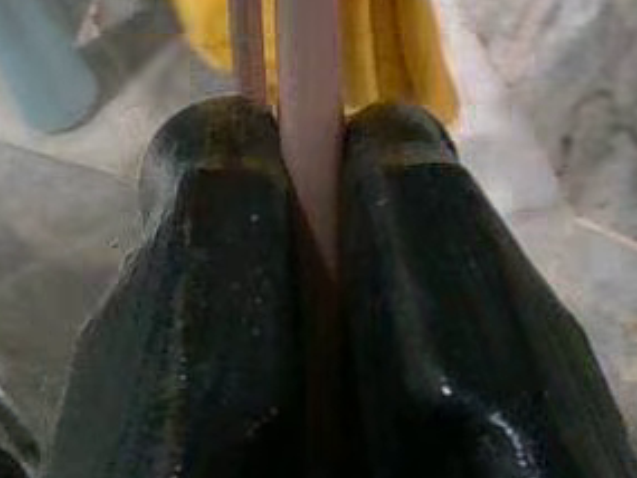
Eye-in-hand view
### Which one is more distant from the lens: point (448, 164) or point (501, 88)?
point (501, 88)

### Point (501, 88) is how far from point (56, 99)? Round it. Write numbers in words.
sixteen inches

### Point (74, 188) is how far from the camera? Round it. Write numbers in words.
thirty-four inches

### the depth at point (56, 177)? Round it. Write numbers in words.
thirty-four inches

### need distance point (448, 164) to point (582, 280)
Round it. Write numbers in words.
twenty-eight inches

### What's the distance to point (119, 182) from the camera position? Round it. Write numbers in words.
thirty-four inches

### What's the camera depth reading for point (582, 280)? Round it. Write numbers in words.
thirty inches

